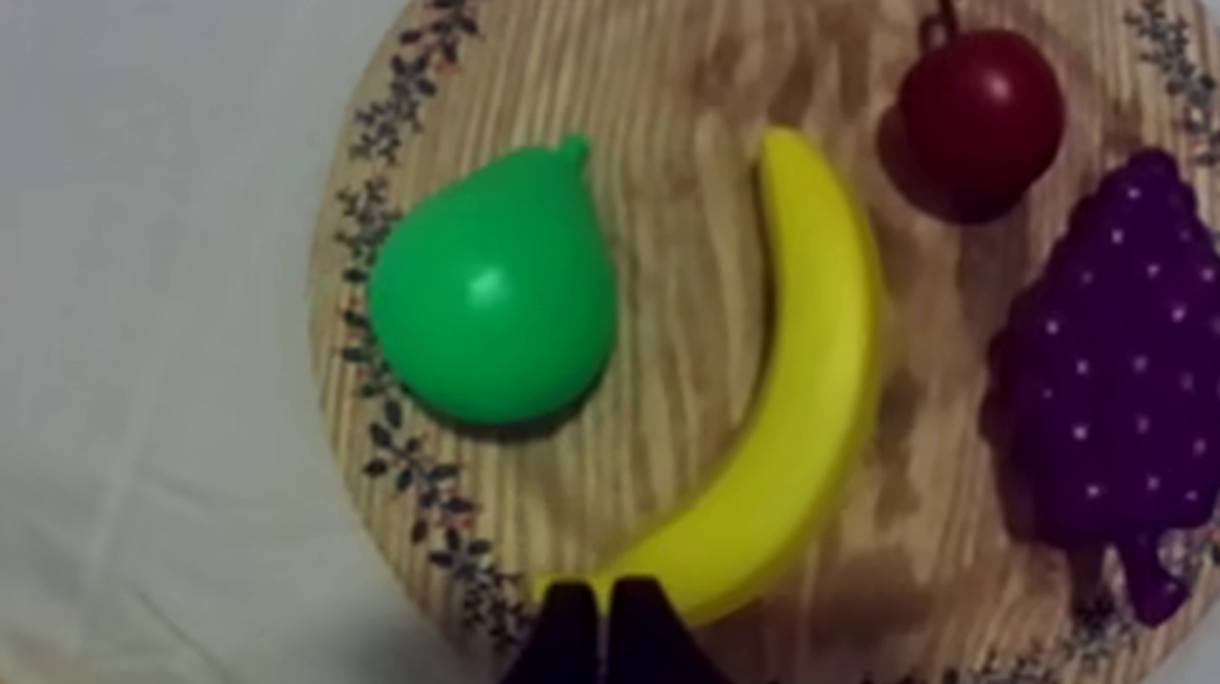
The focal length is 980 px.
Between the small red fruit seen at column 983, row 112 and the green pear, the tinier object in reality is the small red fruit.
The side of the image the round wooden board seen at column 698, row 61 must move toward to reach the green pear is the left.
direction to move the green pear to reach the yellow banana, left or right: right
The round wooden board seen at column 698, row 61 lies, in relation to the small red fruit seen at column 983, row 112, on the left side of it in the image.
